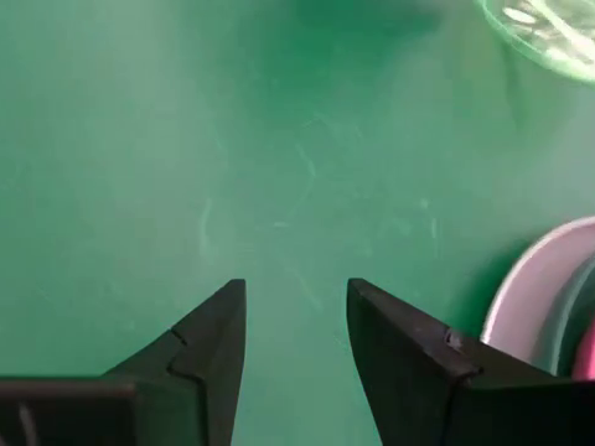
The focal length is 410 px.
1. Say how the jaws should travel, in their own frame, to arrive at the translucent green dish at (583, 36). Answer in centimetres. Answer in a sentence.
Measured from the fingertips in the gripper frame, the translucent green dish at (583, 36) lies 24.5 centimetres right, 8.4 centimetres up and 25.1 centimetres forward.
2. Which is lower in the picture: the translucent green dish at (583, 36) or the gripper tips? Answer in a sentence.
In the picture, the gripper tips appear lower than the translucent green dish at (583, 36).
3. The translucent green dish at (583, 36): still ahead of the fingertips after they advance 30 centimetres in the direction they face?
No
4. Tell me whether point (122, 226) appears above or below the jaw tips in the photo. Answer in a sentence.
In the photo, point (122, 226) is above the jaw tips.
